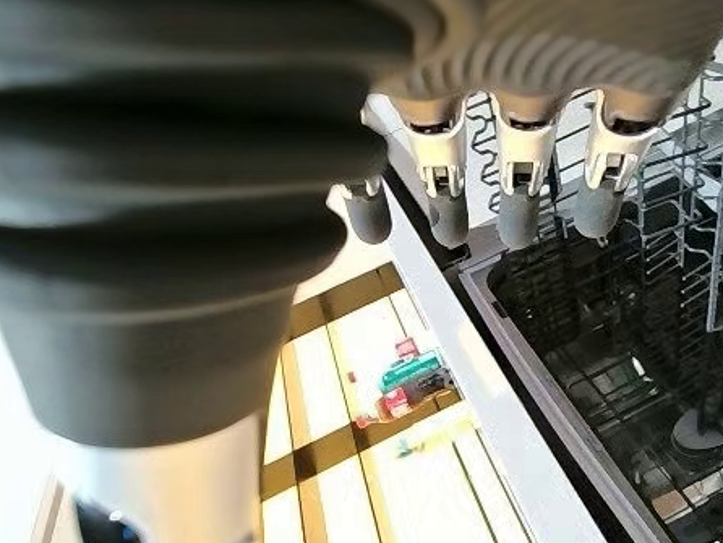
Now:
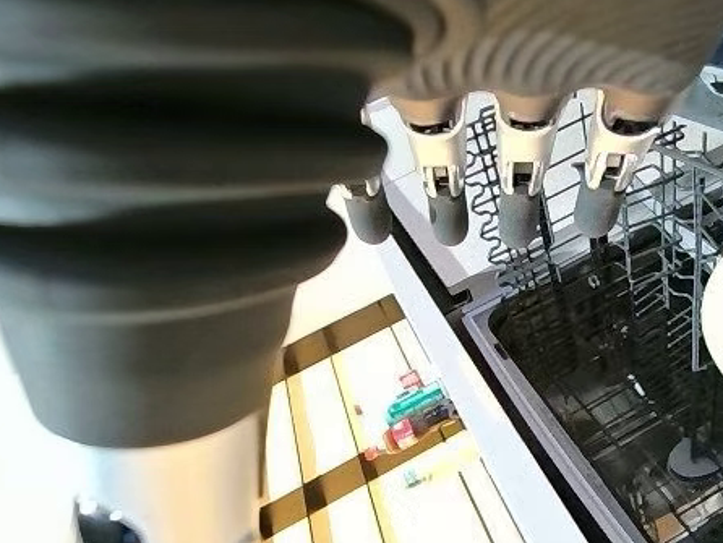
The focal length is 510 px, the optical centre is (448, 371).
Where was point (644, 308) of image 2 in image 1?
[655, 266]
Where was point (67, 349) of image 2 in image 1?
on the gripper
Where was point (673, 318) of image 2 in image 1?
[687, 274]
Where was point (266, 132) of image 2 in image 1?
on the gripper
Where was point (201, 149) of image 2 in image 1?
on the gripper
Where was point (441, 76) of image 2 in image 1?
on the gripper
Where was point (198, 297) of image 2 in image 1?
on the gripper
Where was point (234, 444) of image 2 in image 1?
on the gripper
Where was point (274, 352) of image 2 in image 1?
on the gripper
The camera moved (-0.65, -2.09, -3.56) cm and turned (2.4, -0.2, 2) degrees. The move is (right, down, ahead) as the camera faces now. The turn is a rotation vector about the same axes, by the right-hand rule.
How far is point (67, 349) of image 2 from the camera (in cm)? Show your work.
In image 1: it moves with the camera, so can't triangulate
Estimated depth ≈ 5.4 cm
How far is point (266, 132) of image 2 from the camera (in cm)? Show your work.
In image 1: it moves with the camera, so can't triangulate
Estimated depth ≈ 5.3 cm
